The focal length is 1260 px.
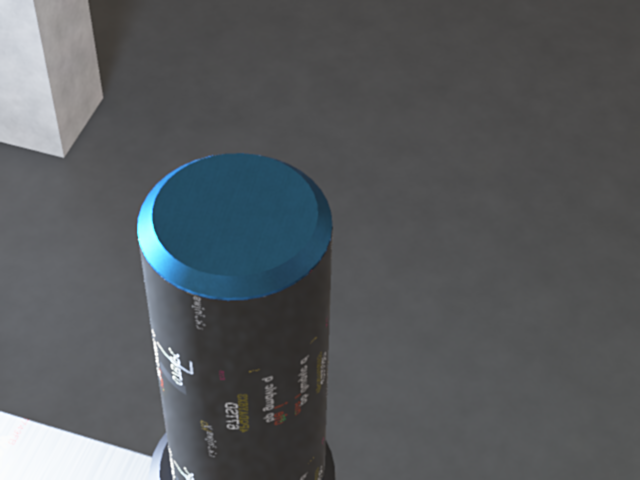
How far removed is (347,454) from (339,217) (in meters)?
0.411

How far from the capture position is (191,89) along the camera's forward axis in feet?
6.775

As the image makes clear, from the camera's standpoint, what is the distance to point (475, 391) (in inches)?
66.15

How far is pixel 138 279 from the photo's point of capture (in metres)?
1.799

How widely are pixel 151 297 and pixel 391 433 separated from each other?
1.317 m

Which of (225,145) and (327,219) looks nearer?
(327,219)

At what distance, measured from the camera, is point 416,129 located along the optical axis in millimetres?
2010

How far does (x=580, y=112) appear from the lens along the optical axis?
6.700 feet

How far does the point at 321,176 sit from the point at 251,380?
1.591 metres

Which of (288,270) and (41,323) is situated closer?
(288,270)

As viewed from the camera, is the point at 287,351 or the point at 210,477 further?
the point at 210,477

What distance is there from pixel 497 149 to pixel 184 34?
581mm

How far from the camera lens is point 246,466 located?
1.274ft

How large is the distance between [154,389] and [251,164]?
1.357 meters

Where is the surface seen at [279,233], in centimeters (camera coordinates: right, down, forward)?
(-1.1, -0.2, 33.5)

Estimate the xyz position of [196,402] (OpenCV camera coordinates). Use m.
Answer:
(-0.036, 0.047, 0.367)

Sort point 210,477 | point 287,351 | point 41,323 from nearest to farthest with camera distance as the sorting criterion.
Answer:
point 287,351 < point 210,477 < point 41,323

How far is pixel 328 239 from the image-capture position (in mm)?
338

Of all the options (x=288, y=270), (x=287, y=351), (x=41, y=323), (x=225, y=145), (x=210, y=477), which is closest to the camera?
(x=288, y=270)

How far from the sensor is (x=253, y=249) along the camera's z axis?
1.085 feet

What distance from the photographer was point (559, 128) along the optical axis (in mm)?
2017

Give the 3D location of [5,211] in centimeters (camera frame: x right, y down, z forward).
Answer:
(-47.1, -4.3, 188.1)

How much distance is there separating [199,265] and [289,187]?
0.036 m
